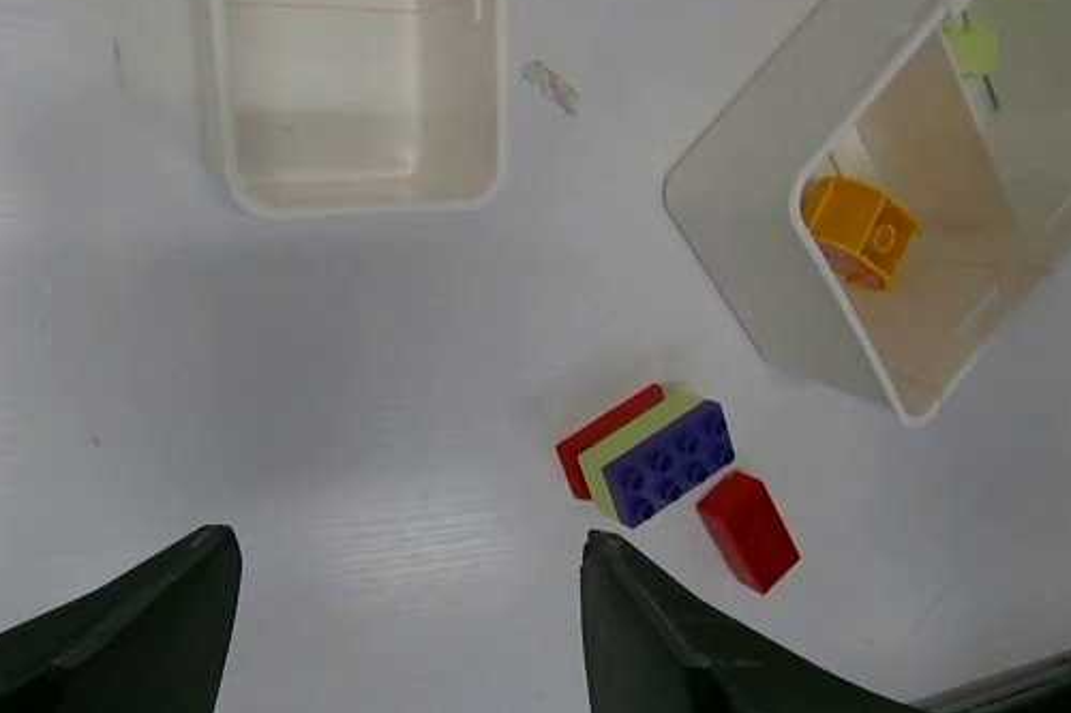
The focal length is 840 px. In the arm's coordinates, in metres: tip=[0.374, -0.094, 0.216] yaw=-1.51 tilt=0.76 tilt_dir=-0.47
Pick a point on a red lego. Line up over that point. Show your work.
Red lego: at (740, 512)
Spot straight below the gripper: (193, 382)
Offset right in the image ≈ 0.272 m
Offset up in the image ≈ -0.084 m
Image right, in the arm's axes = (cos(yaw), sin(yaw)) = (cos(-1.51), sin(-1.51)) = (0.061, -0.998)
Image up, in the arm's axes = (-sin(yaw), cos(yaw)) = (0.998, 0.061)
Move = offset right × image right + offset up × image up = 0.272 × (0.061, -0.998) + (-0.084) × (0.998, 0.061) = (-0.067, -0.277) m
New position = tip + move = (0.374, -0.094) + (-0.067, -0.277) = (0.307, -0.371) m
Distance to move = √((-0.067)² + (-0.277)²) = 0.285 m
Already lined up (within 0.02 m)? 0.285 ≥ 0.02, so no
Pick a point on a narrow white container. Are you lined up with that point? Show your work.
Narrow white container: at (354, 63)
Spot straight below the gripper: (193, 382)
Offset right in the image ≈ 0.065 m
Offset up in the image ≈ 0.119 m
Image right, in the arm's axes = (cos(yaw), sin(yaw)) = (cos(-1.51), sin(-1.51)) = (0.061, -0.998)
Image up, in the arm's axes = (-sin(yaw), cos(yaw)) = (0.998, 0.061)
Move = offset right × image right + offset up × image up = 0.065 × (0.061, -0.998) + 0.119 × (0.998, 0.061) = (0.123, -0.058) m
New position = tip + move = (0.374, -0.094) + (0.123, -0.058) = (0.497, -0.152) m
Distance to move = √(0.123² + (-0.058)²) = 0.136 m
Lined up (within 0.02 m)? 0.136 ≥ 0.02, so no
